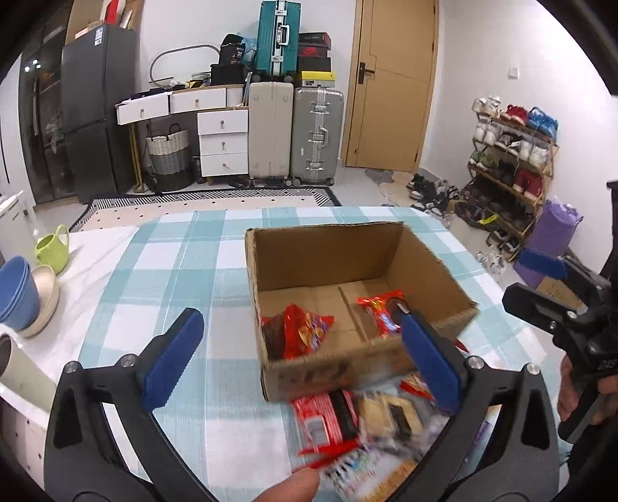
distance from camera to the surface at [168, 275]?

38.7 cm

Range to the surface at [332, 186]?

232.4 cm

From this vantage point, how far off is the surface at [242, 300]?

36.2 cm

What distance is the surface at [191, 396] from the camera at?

22.1 cm

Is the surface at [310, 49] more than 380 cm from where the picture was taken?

no

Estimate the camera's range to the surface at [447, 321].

19.6 cm

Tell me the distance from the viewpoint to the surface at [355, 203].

204.9 cm

